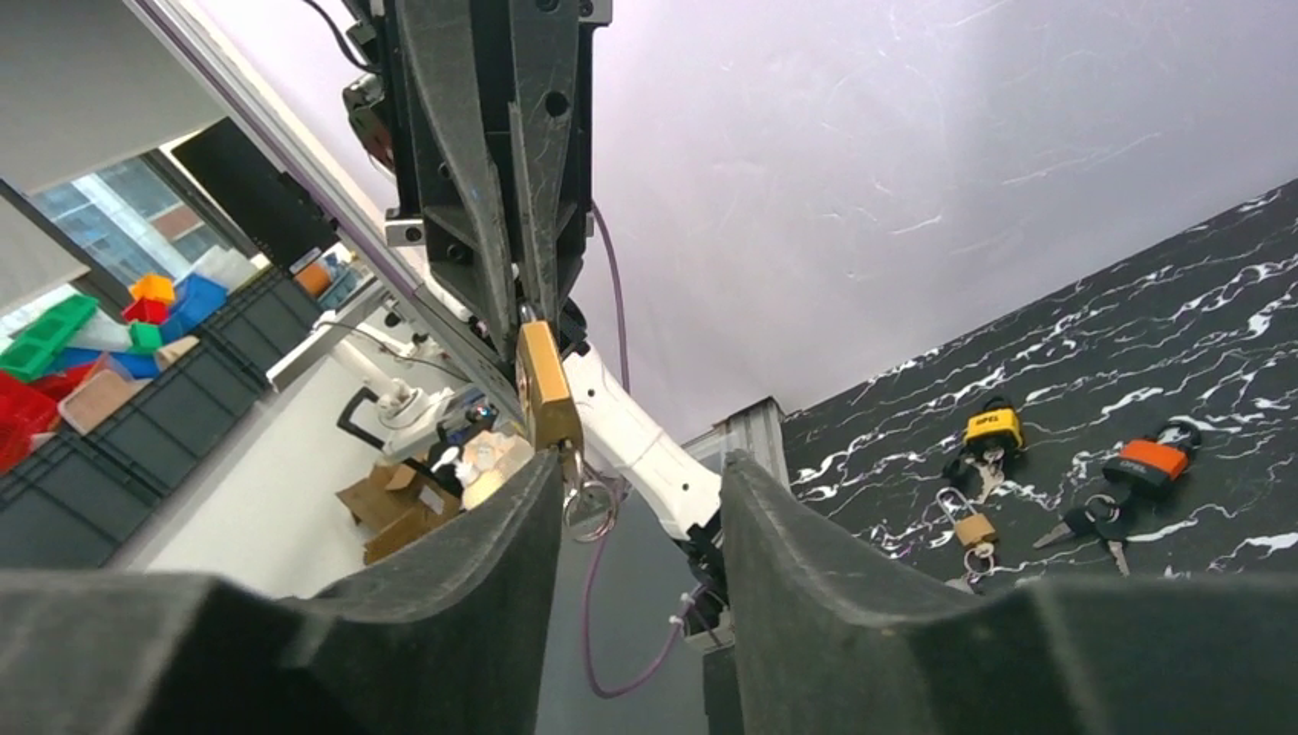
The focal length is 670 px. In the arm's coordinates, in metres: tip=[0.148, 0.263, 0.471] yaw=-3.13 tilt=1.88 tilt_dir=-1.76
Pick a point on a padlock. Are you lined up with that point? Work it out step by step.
Padlock: at (545, 383)
Going straight down, the gripper lands: below the image
Error right in the image ~ -0.016 m
Error up in the image ~ 0.028 m
Image right, in the arm's axes = (cos(yaw), sin(yaw)) = (cos(-3.13), sin(-3.13)) = (-1.000, -0.012)
Image up, in the arm's axes = (-sin(yaw), cos(yaw)) = (0.012, -1.000)
Move = error right * image right + error up * image up = -0.016 * (-1.000, -0.012) + 0.028 * (0.012, -1.000) = (0.016, -0.028) m
Target = tip + move = (0.148, 0.263) + (0.016, -0.028) = (0.164, 0.235) m
Distance to move = sqrt(0.016**2 + (-0.028)**2) = 0.032 m
Lined up (within 0.02 m)? 0.032 >= 0.02, so no
